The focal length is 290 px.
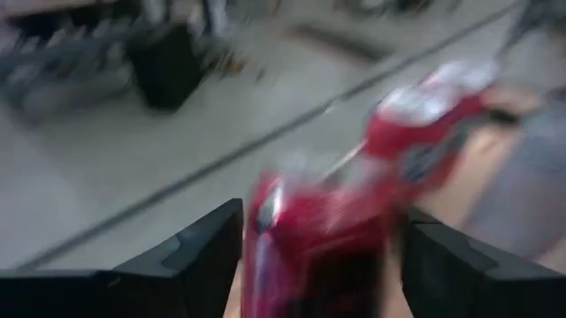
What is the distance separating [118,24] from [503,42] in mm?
3578

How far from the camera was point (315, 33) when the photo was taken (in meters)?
3.322

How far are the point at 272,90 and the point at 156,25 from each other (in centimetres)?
102.8

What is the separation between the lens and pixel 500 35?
9.703 feet

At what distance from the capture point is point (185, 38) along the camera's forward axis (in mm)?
2232

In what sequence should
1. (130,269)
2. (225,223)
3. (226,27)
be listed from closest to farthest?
(130,269) < (225,223) < (226,27)

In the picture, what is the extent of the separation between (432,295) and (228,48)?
341.0 cm

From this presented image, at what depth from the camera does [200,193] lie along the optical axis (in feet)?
5.375

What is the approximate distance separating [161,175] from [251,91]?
1092mm

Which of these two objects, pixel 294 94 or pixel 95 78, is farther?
pixel 95 78

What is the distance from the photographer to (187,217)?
1513 mm

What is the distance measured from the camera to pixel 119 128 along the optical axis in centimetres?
215.3

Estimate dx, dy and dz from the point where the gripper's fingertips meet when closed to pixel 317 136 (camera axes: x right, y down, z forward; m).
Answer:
(0.212, -0.191, 1.856)

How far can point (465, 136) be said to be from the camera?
264mm

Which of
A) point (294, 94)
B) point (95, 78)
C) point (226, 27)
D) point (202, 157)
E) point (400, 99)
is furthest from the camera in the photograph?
point (226, 27)

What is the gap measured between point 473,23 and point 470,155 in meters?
3.637

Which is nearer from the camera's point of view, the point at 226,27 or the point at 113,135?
the point at 113,135

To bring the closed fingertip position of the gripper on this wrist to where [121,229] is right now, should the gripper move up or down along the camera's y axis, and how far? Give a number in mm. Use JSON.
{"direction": "down", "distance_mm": 333}

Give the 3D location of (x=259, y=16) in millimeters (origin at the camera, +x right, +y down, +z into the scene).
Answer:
(-353, -1981, 3883)

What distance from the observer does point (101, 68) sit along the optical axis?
290.2 centimetres

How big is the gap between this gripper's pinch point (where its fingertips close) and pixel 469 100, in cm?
19.8

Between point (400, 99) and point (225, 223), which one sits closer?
point (225, 223)

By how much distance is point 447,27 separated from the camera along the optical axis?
10.516 ft

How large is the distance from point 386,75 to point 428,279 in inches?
107.89

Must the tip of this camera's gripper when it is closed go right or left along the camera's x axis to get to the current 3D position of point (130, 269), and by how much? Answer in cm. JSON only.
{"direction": "left", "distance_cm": 4.1}

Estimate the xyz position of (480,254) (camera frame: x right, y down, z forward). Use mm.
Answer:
(44, 21, 64)

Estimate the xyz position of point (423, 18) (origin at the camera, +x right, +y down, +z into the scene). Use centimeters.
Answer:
(168.5, -175.8, 347.4)
